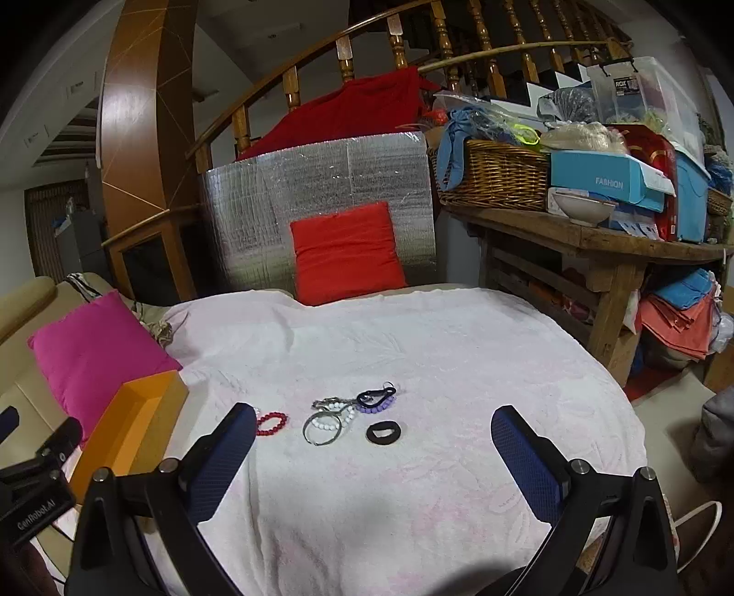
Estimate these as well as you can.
Give me the difference in range between the spot at pixel (184,253) and the spot at pixel (418,528), the first being farther.
Estimated 69.3 centimetres.

Need depth of the spot at pixel (283,397) from the camera.
Estimated at 50.0 centimetres.

Say the depth of the spot at pixel (304,411).
Somewhere near 46.4 centimetres.

is the wicker basket at (496,174) more distant from the lens than the wooden bench at (597,243)
Yep

I need to know: is the spot at pixel (417,248) nearer the camera than the spot at pixel (432,399) is?
Nope

